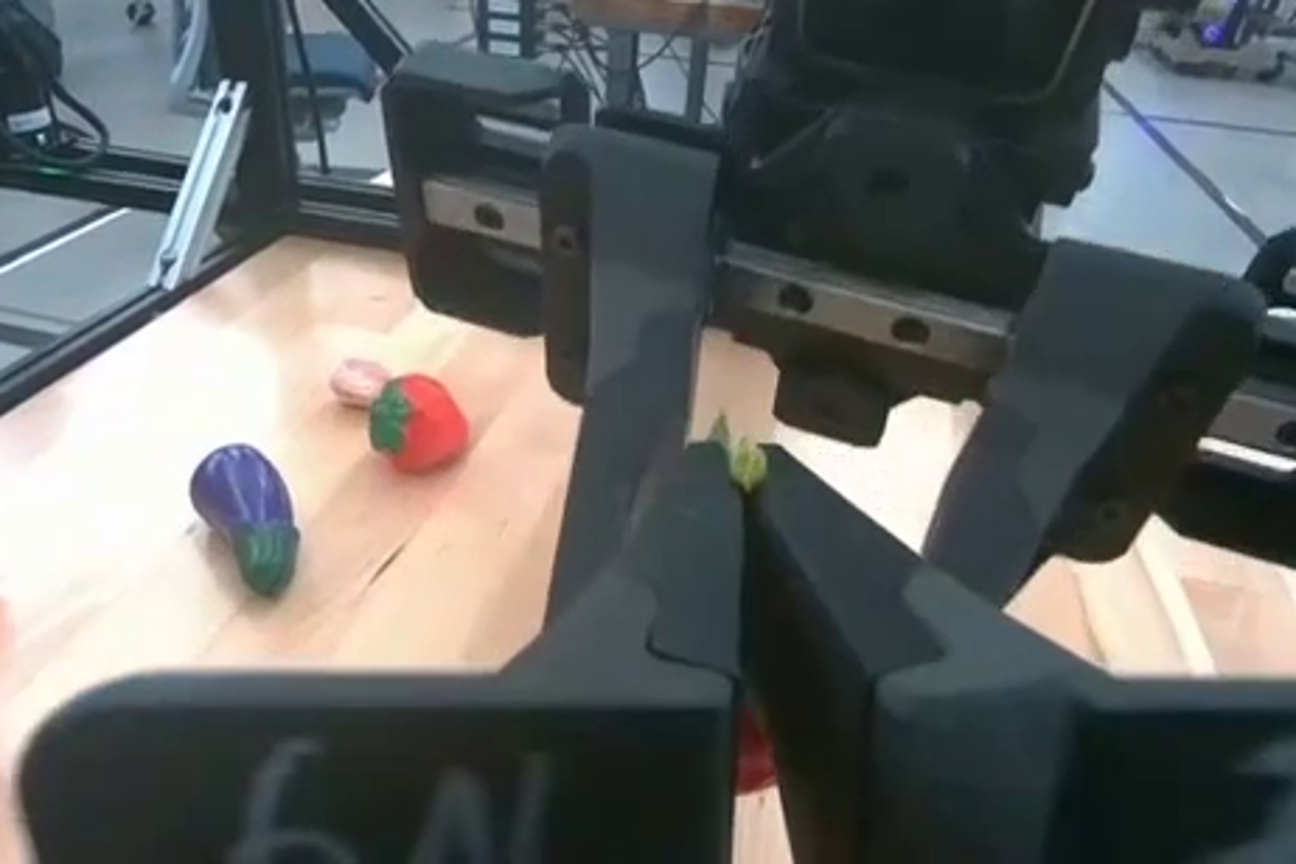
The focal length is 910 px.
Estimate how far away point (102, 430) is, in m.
0.45
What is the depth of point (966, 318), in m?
0.15
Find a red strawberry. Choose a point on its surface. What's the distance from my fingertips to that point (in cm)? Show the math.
Where the fingertips would meet: pixel (723, 508), depth ≈ 10.9 cm
Red strawberry: pixel (419, 419), depth ≈ 41.8 cm
Forward = object depth - fingertip depth = 41.8 - 10.9 = 30.9 cm
Right of the fingertips ≈ -10.9 cm
Down from the fingertips ≈ 1.2 cm
Straight-line distance = √(forward² + right² + down²) = √(30.9² + (-10.9)² + 1.2²) = 32.8 cm
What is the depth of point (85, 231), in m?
2.54
